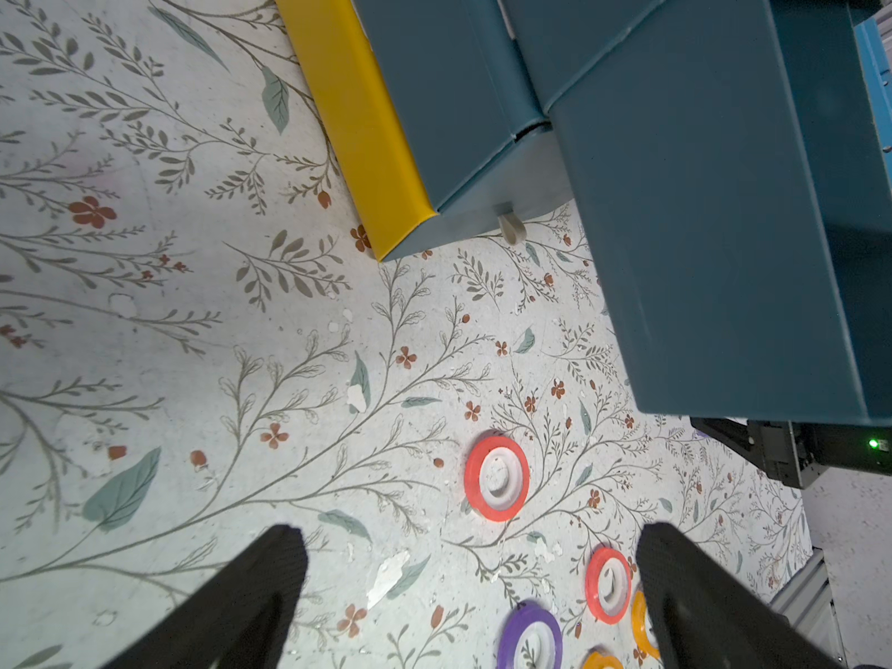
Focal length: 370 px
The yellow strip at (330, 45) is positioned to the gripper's left.
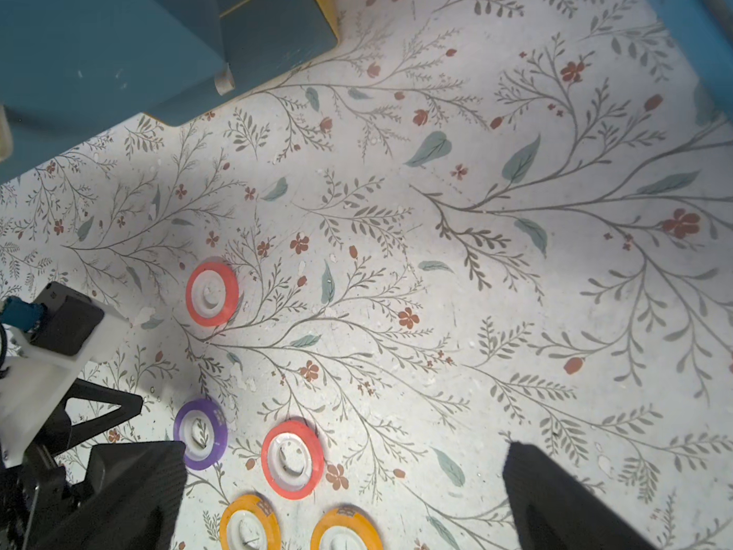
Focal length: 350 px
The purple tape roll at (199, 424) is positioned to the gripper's left.
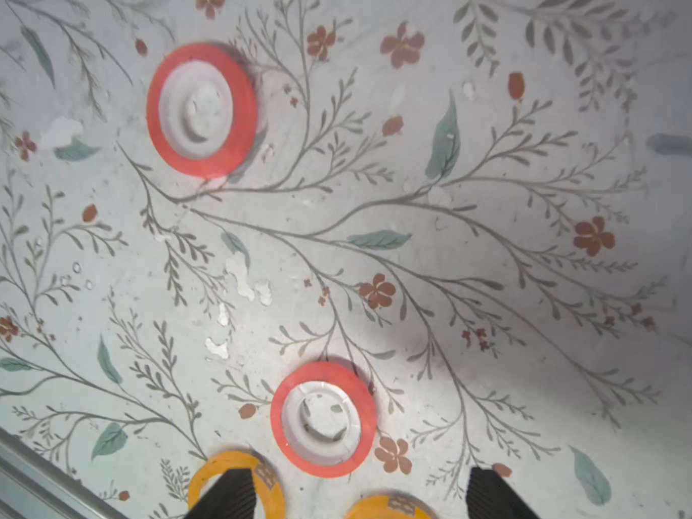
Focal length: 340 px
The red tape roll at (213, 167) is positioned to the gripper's left.
